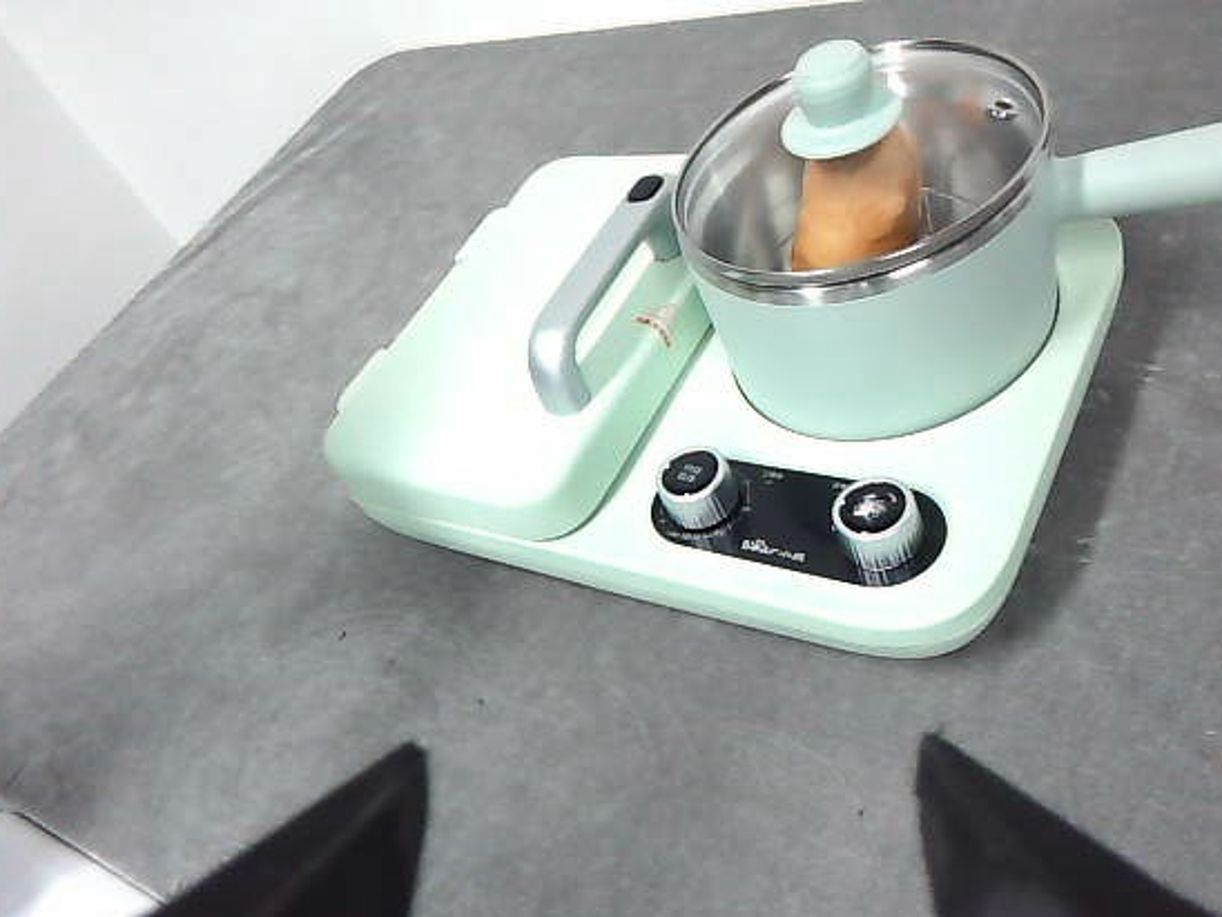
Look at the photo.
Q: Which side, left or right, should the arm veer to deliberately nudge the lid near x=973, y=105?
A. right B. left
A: A
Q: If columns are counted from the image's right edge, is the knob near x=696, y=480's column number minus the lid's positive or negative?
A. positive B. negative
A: A
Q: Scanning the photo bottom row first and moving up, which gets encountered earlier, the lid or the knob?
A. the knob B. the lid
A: A
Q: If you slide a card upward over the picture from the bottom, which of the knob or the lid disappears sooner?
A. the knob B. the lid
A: A
